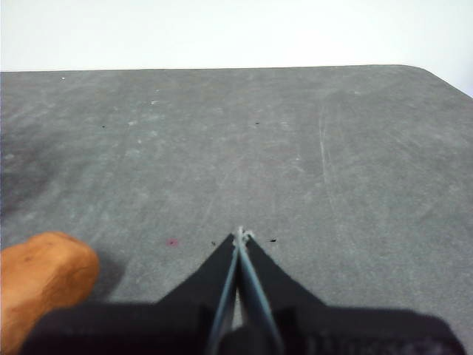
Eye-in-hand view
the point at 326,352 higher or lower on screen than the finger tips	lower
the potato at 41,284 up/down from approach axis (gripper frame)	down 5.9 cm
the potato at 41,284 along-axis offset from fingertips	4.7 cm
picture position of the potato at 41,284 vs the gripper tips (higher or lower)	lower
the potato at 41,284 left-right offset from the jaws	left 11.9 cm
